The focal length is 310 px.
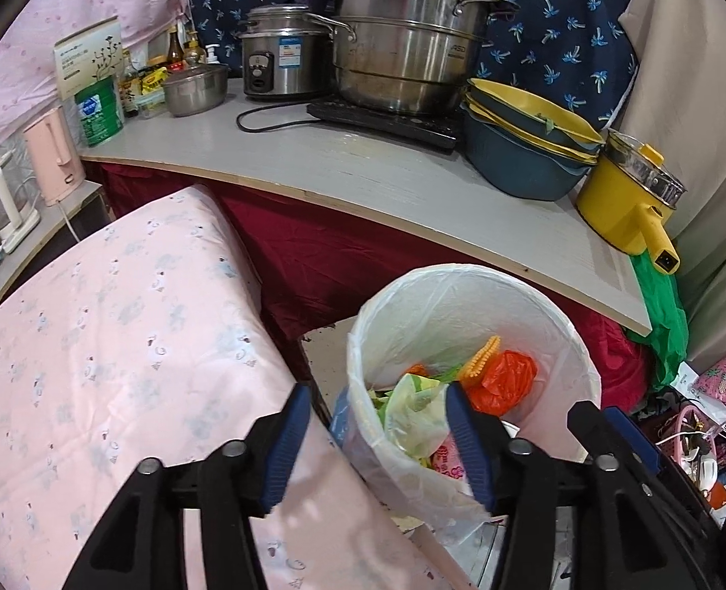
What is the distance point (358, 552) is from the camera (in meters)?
0.16

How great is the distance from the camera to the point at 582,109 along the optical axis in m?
0.47

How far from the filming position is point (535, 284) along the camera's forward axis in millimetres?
326

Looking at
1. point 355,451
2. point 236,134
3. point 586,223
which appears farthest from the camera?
point 236,134

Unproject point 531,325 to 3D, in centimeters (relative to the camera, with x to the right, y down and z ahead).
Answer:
(19.6, 3.4, 31.9)

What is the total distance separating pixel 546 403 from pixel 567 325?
0.313ft

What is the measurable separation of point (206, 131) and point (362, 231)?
0.39 m

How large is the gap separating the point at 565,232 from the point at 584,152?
126 mm

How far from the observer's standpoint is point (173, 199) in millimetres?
403

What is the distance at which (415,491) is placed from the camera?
0.18 meters

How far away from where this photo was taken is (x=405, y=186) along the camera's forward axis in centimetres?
39.1

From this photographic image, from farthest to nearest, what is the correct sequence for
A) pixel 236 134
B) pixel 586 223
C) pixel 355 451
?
pixel 236 134 > pixel 586 223 > pixel 355 451

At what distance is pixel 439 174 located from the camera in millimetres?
428

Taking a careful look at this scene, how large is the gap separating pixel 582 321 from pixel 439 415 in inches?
13.67

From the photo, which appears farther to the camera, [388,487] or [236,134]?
[236,134]

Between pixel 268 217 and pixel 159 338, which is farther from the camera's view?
pixel 268 217

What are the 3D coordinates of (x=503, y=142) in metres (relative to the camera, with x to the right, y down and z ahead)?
(0.192, -0.213, 0.357)

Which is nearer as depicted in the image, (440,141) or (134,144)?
(440,141)

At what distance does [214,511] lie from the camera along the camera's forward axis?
4.8 cm

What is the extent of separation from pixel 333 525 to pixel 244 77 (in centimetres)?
85.0

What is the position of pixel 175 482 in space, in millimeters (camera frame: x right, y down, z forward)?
(-52, 50, 61)

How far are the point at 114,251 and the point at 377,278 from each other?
0.46m

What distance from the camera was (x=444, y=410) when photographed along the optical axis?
270mm
